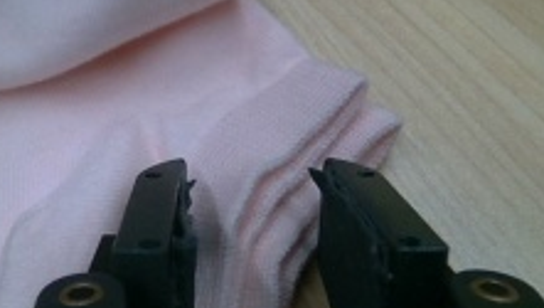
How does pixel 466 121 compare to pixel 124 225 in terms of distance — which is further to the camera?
pixel 466 121

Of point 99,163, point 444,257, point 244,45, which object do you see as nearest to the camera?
point 444,257

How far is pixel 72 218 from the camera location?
0.090 meters

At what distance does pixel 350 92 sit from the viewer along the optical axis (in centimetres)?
10.3

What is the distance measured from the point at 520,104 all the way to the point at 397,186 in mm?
38

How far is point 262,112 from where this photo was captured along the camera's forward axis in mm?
103

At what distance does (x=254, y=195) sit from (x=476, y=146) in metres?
0.058

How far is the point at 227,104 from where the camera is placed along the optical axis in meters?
0.108

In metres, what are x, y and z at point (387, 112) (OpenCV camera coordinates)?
(0.025, -0.009, 0.122)

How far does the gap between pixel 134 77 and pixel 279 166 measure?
4.1 cm

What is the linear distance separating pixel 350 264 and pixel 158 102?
54mm

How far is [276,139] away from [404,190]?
3.5 cm

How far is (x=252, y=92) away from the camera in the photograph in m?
0.109

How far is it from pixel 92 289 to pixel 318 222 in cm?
4.6

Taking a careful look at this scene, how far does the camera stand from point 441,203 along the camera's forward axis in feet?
0.390

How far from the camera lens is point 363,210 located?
3.04 inches

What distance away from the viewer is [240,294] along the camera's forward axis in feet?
0.295

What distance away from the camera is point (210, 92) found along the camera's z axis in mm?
112

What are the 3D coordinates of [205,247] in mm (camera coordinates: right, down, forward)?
(-12, 16, 92)

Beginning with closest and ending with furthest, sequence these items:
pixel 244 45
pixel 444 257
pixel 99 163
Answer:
pixel 444 257 < pixel 99 163 < pixel 244 45

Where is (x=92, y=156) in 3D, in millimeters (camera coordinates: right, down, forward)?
(-35, 0, 100)

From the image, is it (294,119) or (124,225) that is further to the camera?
(294,119)
